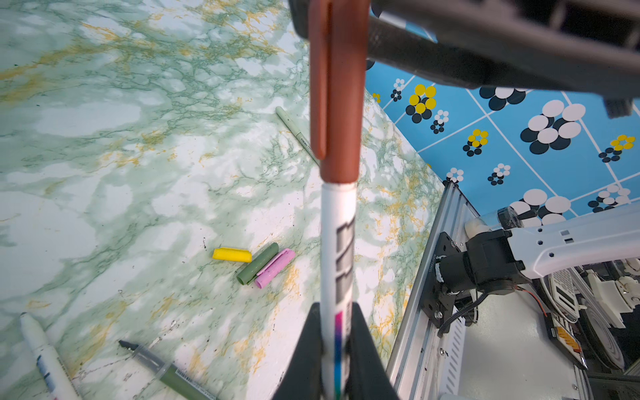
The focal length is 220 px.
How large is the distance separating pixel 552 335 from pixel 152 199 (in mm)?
908

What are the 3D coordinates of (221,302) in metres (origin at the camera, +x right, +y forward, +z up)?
(-0.119, 0.237, -0.116)

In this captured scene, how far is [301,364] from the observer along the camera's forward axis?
0.206 ft

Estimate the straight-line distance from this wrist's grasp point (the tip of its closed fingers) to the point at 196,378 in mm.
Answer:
201

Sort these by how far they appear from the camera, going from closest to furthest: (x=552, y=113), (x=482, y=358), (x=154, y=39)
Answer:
1. (x=154, y=39)
2. (x=482, y=358)
3. (x=552, y=113)

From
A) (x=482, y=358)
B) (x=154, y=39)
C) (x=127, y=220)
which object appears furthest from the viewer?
(x=482, y=358)

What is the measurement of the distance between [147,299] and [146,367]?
0.165ft

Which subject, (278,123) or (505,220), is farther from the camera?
(505,220)

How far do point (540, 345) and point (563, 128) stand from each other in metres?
0.491

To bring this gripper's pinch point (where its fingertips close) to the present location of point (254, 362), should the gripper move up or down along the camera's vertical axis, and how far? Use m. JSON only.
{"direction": "down", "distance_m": 0.120}

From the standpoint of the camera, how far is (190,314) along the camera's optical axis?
21.9 cm

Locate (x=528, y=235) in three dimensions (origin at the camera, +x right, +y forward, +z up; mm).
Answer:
(293, 339, -72)

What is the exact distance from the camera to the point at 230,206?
0.936 ft

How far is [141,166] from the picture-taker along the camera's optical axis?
0.249 meters

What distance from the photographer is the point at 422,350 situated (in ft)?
1.164

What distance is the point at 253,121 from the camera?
0.363 meters

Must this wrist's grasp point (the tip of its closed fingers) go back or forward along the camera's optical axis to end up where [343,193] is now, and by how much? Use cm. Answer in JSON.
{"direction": "back", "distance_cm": 3.6}

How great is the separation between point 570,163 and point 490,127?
18.6cm

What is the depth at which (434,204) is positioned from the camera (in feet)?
1.875

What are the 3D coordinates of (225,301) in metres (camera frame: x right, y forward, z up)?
(-0.117, 0.239, -0.116)

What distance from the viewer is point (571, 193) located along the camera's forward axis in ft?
1.798

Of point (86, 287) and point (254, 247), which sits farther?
point (254, 247)

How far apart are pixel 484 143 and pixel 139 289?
0.726 meters

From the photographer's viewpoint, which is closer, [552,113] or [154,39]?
[154,39]

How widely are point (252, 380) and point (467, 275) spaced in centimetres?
36.2

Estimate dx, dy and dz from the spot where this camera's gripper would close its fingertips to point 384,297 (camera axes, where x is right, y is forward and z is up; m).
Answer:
(0.082, 0.265, -0.117)

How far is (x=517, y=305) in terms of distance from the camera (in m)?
0.576
